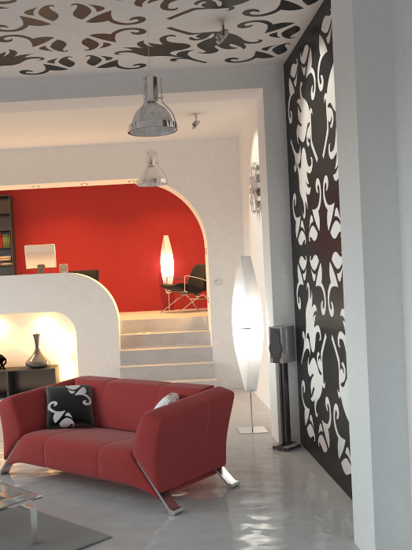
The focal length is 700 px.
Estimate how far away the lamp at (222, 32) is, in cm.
522.5
